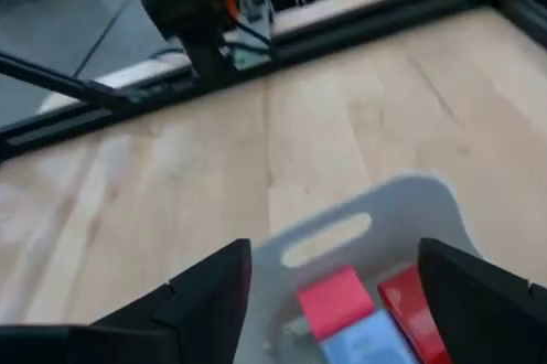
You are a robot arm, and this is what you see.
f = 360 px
How wide is the red block at (x=335, y=300), for grasping purposes (centimeters)?
3.8

